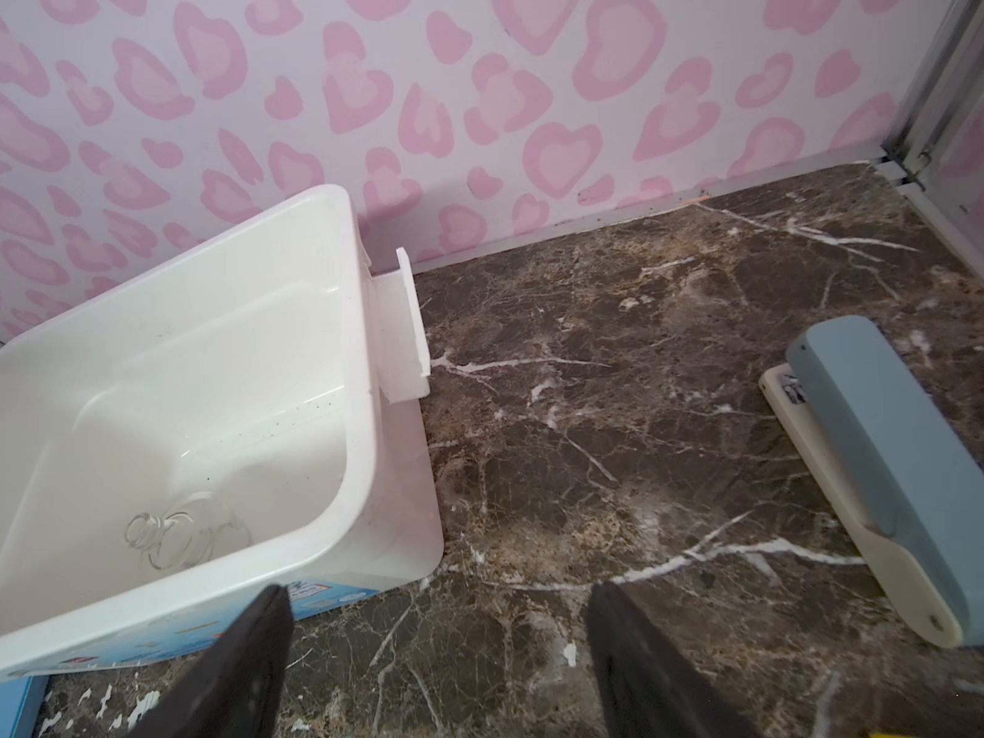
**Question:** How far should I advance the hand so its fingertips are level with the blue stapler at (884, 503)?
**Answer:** 92 millimeters

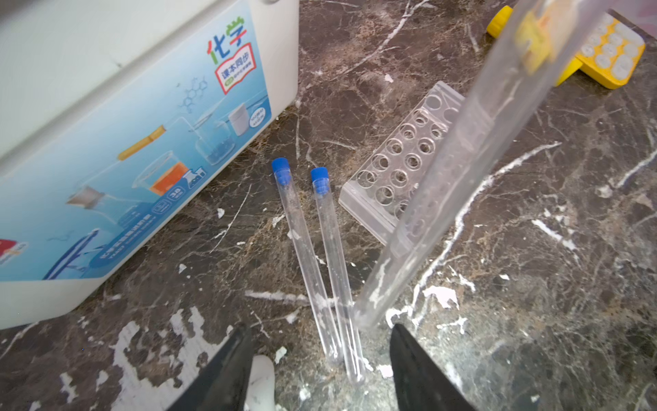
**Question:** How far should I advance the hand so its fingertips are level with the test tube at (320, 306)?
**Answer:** 71 millimeters

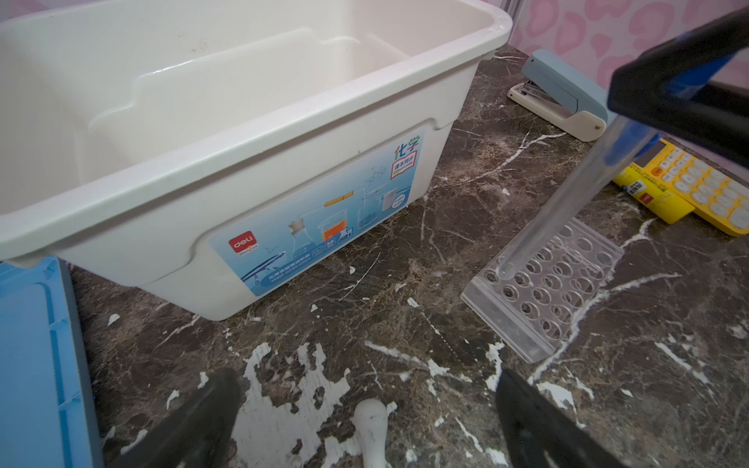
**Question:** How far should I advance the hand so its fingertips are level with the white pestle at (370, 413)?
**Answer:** 53 millimeters

